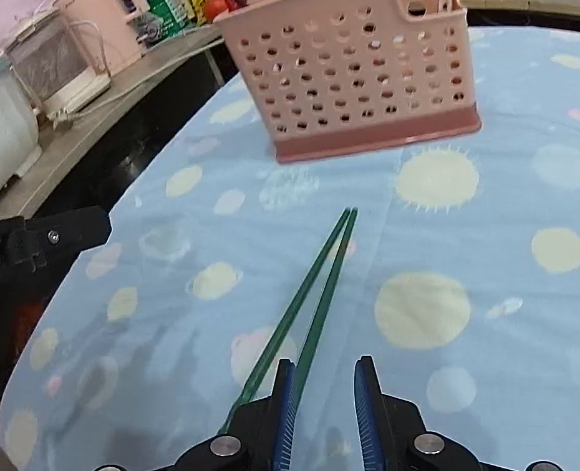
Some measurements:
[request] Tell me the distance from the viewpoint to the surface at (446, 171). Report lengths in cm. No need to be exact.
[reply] approximately 27 cm
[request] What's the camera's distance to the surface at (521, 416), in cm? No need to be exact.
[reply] approximately 14 cm
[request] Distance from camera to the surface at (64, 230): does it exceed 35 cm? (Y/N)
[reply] N
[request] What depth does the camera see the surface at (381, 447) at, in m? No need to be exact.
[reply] approximately 0.07 m
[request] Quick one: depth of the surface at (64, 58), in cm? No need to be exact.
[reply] approximately 66 cm
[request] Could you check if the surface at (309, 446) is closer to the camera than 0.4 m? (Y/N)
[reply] Y
